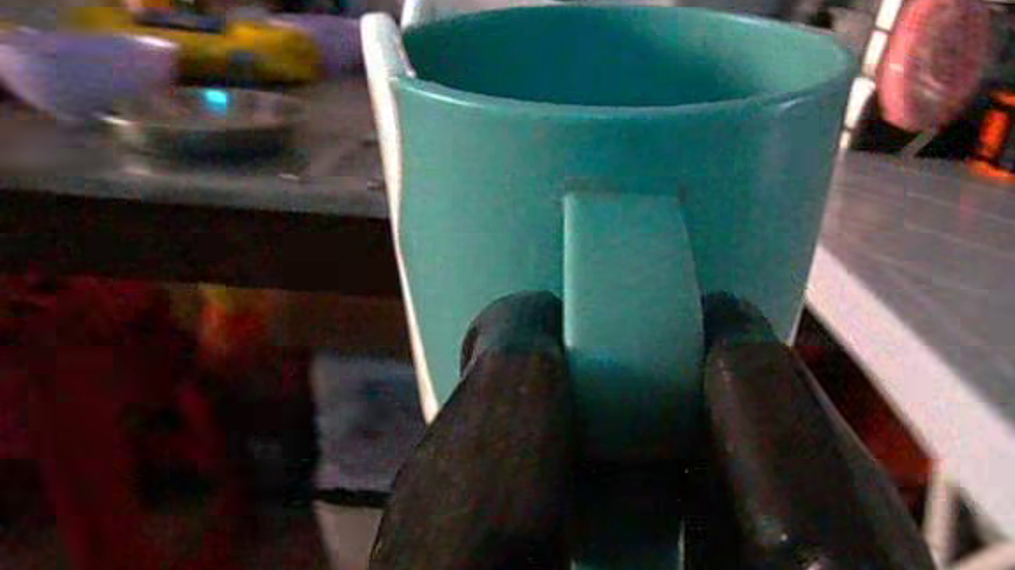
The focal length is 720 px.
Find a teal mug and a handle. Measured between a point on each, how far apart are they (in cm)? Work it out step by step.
Teal mug: pixel (625, 159), depth ≈ 8.7 cm
Handle: pixel (632, 300), depth ≈ 7.8 cm
Offset in the image plane ≈ 1.7 cm
Depth offset = 8.7 - 7.8 = 0.9 cm
Distance = √(offset in the image plane² + depth offset²) = √(1.7² + 0.9²) = 1.9 cm
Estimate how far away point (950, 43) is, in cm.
74.3
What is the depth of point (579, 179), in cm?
9.0
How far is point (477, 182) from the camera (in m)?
0.10
